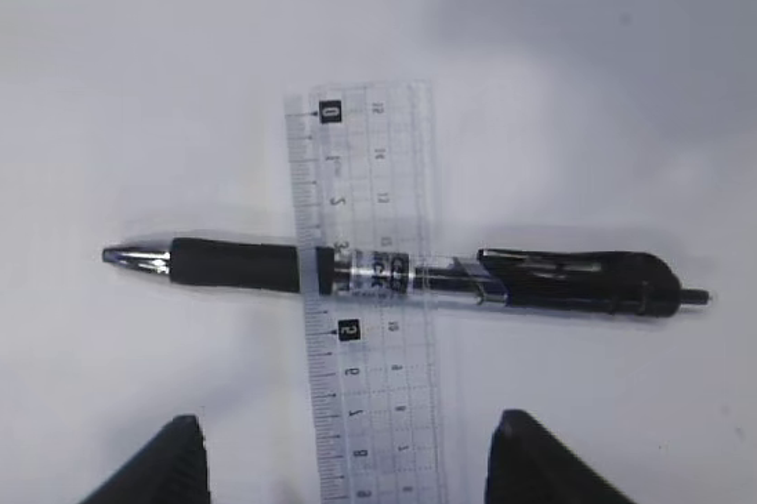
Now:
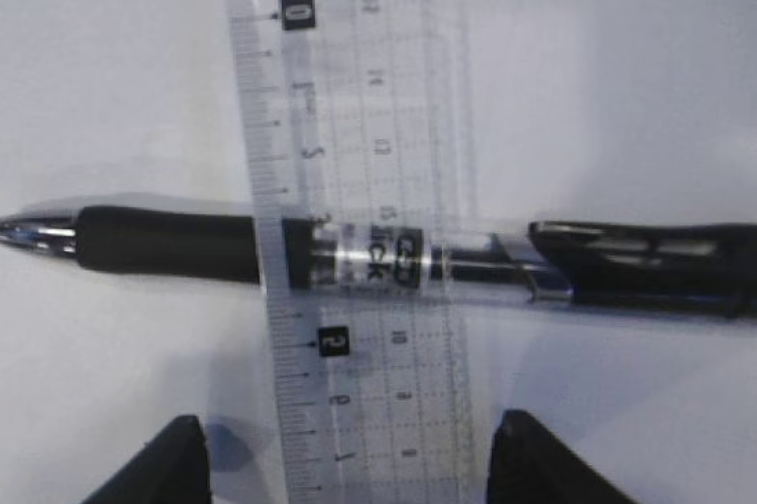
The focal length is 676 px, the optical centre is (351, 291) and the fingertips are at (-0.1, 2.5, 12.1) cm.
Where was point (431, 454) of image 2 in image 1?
[415, 409]
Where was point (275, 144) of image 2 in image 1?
[313, 195]
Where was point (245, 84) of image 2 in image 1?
[294, 157]
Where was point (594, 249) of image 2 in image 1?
[521, 267]
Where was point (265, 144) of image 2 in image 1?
[306, 195]
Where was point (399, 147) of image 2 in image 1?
[394, 198]
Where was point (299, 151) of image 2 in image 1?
[328, 200]
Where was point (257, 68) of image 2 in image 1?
[303, 146]
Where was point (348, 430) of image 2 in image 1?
[359, 393]
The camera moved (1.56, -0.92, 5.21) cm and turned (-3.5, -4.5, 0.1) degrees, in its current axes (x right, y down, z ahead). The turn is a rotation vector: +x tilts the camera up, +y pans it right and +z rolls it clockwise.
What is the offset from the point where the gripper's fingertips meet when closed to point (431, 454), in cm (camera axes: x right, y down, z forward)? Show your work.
Same point in image 1: (415, 409)
Lens distortion: small
With the camera's turn undone = (415, 409) rotated by (3.5, 4.5, -0.1) degrees = (468, 368)
Parallax in y = 368 - 454 = -86 px
Pixels from centre = 368 - 291 = 77 px
Depth = (focal length * move down - pixels from centre * move ahead) / parallax = (676 * (-0.92) - 77 * 5.21) / (-86) = (-621.92 - 401.17) / (-86) = -1023.09 / (-86) = 11.9 cm
Right of the camera = (x - centre x) * depth / focal length = (431 - 351) * 11.9 / 676 = 1.4 cm
Down from the camera = (y - centre y) * depth / focal length = (454 - 291) * 11.9 / 676 = 2.9 cm
From the fingertips = (right, down, depth) - fingertips = (1.4, 2.9, 11.9) - (-0.1, 2.5, 12.1) = (1.5, 0.4, -0.2) cm
Between the fingers? yes
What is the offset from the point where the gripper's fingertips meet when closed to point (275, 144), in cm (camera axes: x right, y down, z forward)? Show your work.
Same point in image 1: (313, 195)
Lens distortion: small
With the camera's turn undone = (313, 195) rotated by (3.5, 4.5, -0.1) degrees = (366, 153)
Parallax in x = 366 - 275 = 91 px
Pixels from centre = 366 - 351 = 15 px
Depth = (focal length * move right - pixels from centre * move ahead) / parallax = (676 * 1.56 - 15 * 5.21) / 91 = (1054.56 - 78.15) / 91 = 976.41 / 91 = 10.7 cm
Right of the camera = (x - centre x) * depth / focal length = (275 - 351) * 10.7 / 676 = -1.2 cm
Down from the camera = (y - centre y) * depth / focal length = (144 - 291) * 10.7 / 676 = -2.3 cm
From the fingertips = (right, down, depth) - fingertips = (-1.2, -2.3, 10.7) - (-0.1, 2.5, 12.1) = (-1.1, -4.8, -1.4) cm
Between the fingers? no
